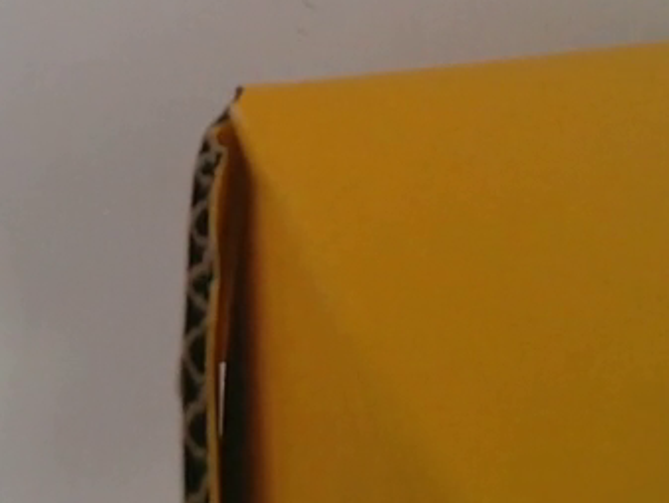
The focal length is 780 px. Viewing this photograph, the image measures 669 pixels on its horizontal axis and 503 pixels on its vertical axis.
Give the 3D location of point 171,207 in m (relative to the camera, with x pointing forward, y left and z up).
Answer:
(0.169, 0.036, 0.010)

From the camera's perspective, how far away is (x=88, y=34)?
0.157 m

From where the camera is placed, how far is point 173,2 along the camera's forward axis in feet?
0.512

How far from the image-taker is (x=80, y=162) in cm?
16.4

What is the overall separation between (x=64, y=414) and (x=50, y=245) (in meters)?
0.043

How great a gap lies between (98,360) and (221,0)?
86mm

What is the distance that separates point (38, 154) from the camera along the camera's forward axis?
163mm

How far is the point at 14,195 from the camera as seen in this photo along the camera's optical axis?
0.541 ft

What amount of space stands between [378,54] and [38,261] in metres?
0.087

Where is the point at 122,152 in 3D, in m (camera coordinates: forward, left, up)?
(0.164, 0.046, 0.021)

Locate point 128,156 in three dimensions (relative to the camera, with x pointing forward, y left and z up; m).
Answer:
(0.164, 0.044, 0.021)

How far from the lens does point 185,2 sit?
156 mm

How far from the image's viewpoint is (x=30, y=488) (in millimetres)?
187

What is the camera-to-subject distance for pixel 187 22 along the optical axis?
158 millimetres

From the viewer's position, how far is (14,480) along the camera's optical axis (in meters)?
0.186

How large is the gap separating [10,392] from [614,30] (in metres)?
0.154

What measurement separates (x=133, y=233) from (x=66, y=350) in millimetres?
34
